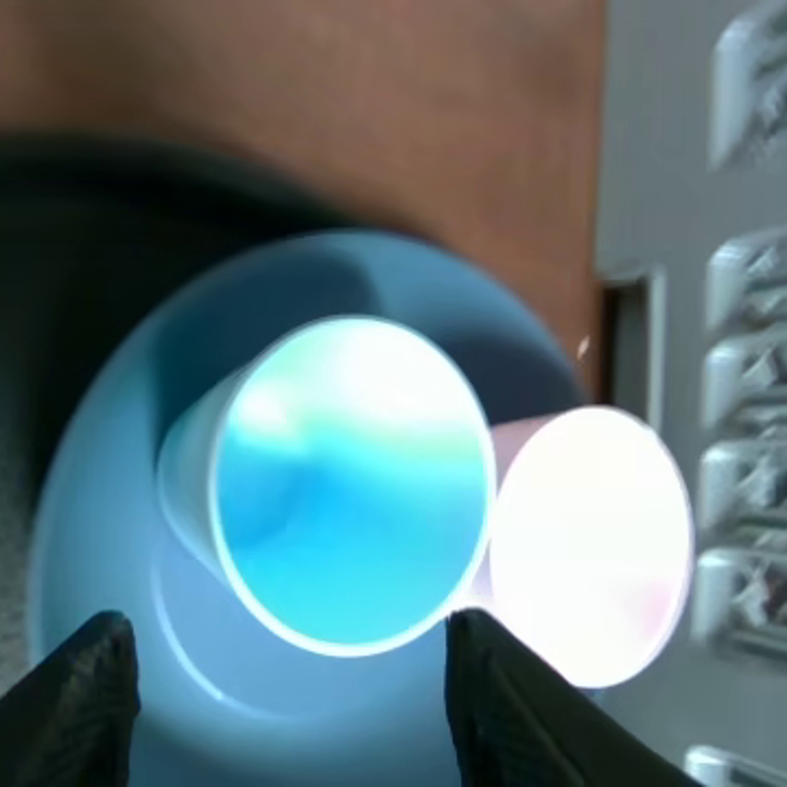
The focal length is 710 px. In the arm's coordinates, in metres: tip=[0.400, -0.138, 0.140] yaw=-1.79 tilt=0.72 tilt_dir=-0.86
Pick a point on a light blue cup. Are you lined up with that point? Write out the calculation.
Light blue cup: pixel (326, 468)
Going straight down, the gripper lands at: (94, 549)
Gap right in the image ≈ 0.076 m
Gap up in the image ≈ 0.023 m
Image right, in the arm's axes = (cos(yaw), sin(yaw)) = (cos(-1.79), sin(-1.79)) = (-0.217, -0.976)
Image up, in the arm's axes = (-sin(yaw), cos(yaw)) = (0.976, -0.217)
Move = gap right × image right + gap up × image up = 0.076 × (-0.217, -0.976) + 0.023 × (0.976, -0.217) = (0.006, -0.079) m
Goal = tip + move = (0.400, -0.138) + (0.006, -0.079) = (0.406, -0.217) m
Distance to move = √(0.006² + (-0.079)²) = 0.079 m
Lined up (within 0.02 m)? 0.079 ≥ 0.02, so no
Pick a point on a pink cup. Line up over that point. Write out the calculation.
Pink cup: pixel (580, 586)
Going straight down, the gripper lands at: (94, 549)
Gap right in the image ≈ 0.120 m
Gap up in the image ≈ -0.009 m
Image right, in the arm's axes = (cos(yaw), sin(yaw)) = (cos(-1.79), sin(-1.79)) = (-0.217, -0.976)
Image up, in the arm's axes = (-sin(yaw), cos(yaw)) = (0.976, -0.217)
Move = gap right × image right + gap up × image up = 0.120 × (-0.217, -0.976) + (-0.009) × (0.976, -0.217) = (-0.035, -0.115) m
Goal = tip + move = (0.400, -0.138) + (-0.035, -0.115) = (0.365, -0.253) m
Distance to move = √((-0.035)² + (-0.115)²) = 0.120 m
Already lined up (within 0.02 m)? 0.120 ≥ 0.02, so no
